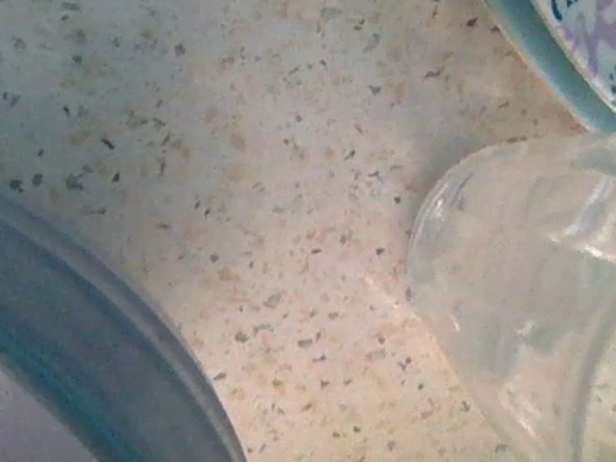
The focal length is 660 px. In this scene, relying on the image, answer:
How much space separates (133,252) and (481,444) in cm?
10.7

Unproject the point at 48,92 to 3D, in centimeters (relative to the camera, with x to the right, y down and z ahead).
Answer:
(-5.5, -2.9, 13.6)

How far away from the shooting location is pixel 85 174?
14.1 centimetres

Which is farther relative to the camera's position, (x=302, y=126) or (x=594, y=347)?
(x=302, y=126)

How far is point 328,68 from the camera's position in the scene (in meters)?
0.150

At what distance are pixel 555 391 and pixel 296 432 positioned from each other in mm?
90

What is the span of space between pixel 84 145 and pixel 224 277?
4.4 cm

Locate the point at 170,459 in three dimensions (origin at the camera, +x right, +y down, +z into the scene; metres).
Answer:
(-0.014, 0.022, 0.063)

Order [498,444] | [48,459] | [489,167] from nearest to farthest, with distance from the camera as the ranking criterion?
[48,459] < [489,167] < [498,444]

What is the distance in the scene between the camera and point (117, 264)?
0.147 m

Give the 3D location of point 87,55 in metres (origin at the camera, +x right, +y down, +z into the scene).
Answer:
(-0.046, -0.037, 0.136)

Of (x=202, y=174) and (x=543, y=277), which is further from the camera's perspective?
(x=202, y=174)

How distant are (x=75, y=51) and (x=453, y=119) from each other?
0.086 metres

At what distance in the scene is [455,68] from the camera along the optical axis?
0.516 ft

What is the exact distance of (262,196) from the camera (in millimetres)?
152

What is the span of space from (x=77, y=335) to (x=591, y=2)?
122mm

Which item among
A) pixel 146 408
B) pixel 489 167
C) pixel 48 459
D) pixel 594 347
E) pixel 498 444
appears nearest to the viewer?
pixel 146 408

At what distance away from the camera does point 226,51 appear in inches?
5.64

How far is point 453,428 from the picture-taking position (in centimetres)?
17.9

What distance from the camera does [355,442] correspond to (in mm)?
173

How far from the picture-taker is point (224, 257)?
153 mm

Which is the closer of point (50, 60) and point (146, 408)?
point (146, 408)

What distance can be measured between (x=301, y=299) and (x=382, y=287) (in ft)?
0.067
